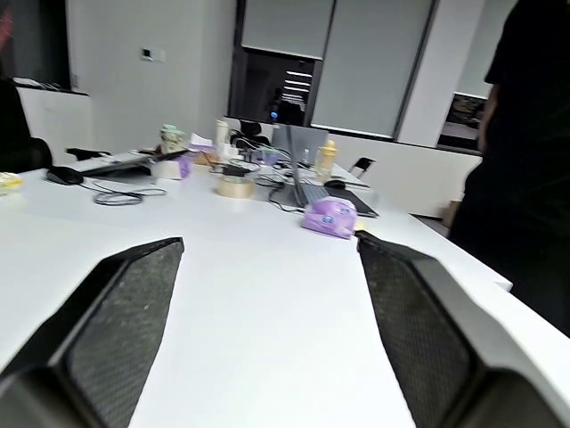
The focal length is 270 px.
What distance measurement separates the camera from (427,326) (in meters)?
0.061

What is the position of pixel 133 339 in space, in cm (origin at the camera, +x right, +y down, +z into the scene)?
(-3.6, 2.8, 6.9)

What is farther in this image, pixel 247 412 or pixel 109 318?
pixel 247 412

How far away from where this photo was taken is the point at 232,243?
510mm

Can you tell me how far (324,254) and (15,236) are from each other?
0.510 meters

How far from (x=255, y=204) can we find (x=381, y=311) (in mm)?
700

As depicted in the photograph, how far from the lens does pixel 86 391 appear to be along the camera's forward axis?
0.174ft

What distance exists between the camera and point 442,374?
2.25 inches

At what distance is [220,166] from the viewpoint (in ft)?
3.888

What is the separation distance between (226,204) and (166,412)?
56.1 centimetres

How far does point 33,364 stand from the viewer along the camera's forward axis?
0.046 meters

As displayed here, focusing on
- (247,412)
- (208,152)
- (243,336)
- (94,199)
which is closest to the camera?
(247,412)

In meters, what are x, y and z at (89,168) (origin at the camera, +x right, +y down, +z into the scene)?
(-0.568, -0.185, 0.826)

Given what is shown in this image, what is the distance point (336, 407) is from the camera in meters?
0.238

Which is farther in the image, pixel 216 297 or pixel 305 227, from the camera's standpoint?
pixel 305 227

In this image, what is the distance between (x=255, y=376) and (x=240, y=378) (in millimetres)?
14

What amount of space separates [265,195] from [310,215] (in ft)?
0.884

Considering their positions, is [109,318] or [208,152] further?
[208,152]

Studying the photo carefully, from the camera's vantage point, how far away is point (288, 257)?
0.492 m

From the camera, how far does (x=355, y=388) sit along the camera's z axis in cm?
25.9

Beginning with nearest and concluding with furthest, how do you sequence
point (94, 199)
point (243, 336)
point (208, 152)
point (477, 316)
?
point (477, 316), point (243, 336), point (94, 199), point (208, 152)

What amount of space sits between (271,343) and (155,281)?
0.244 m

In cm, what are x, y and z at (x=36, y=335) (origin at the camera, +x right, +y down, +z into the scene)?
(-4.6, 2.0, 5.2)
